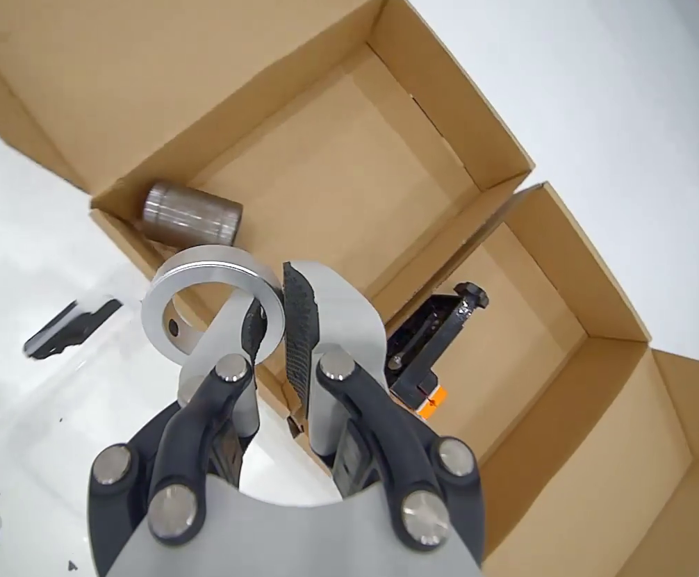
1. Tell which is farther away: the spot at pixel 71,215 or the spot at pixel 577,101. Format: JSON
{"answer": "spot at pixel 577,101"}
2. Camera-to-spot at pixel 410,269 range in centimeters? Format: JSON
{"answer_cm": 33.9}
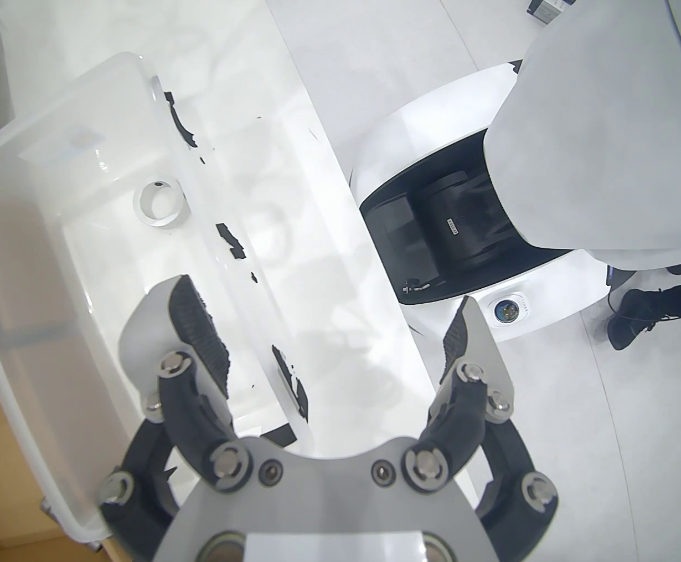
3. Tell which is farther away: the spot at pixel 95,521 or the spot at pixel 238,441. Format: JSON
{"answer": "spot at pixel 95,521"}
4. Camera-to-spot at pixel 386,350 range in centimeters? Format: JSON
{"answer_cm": 25.8}
